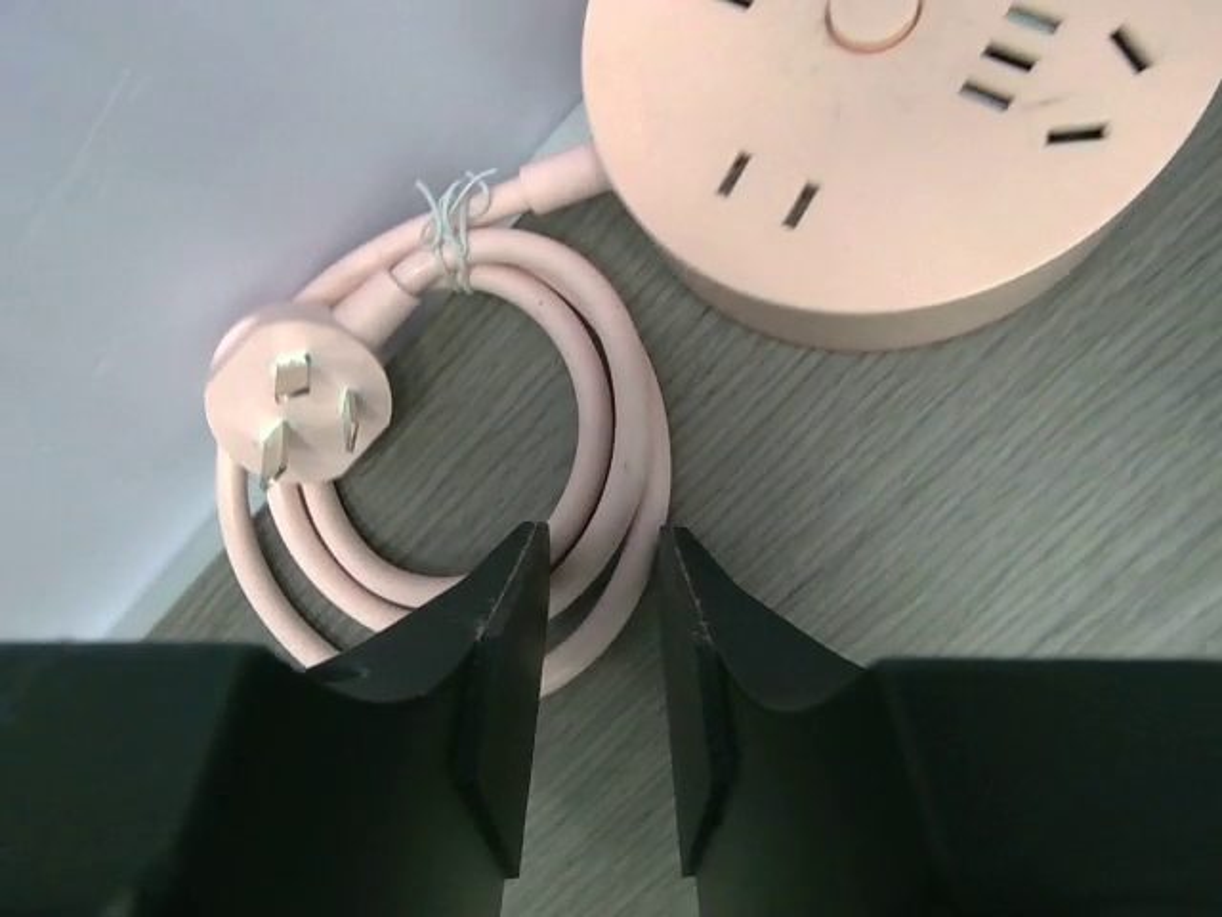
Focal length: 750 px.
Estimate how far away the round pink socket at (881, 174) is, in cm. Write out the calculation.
Actual size: about 8.1 cm
Endpoints: (608, 174), (1158, 174)
Size in the image = 1158 - 608 = 550 px
Depth = focal length * actual size / size in the image = 750 * 8.1 / 550 = 11.0 cm
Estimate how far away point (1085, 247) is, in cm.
11.4
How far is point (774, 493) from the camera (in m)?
0.15
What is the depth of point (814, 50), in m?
0.12
